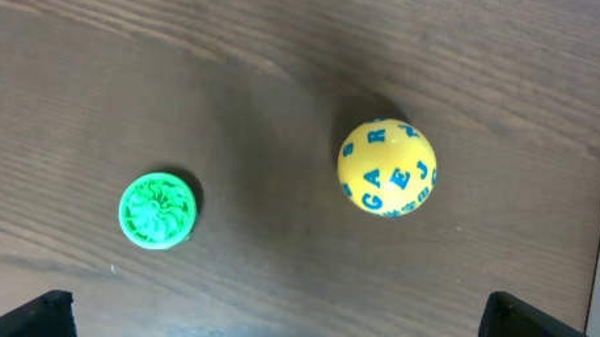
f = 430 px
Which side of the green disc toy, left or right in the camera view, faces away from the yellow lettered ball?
Left.
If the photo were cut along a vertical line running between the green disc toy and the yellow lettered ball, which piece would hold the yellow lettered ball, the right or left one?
Right.
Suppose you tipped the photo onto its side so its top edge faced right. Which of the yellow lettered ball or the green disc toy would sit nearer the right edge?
The yellow lettered ball.
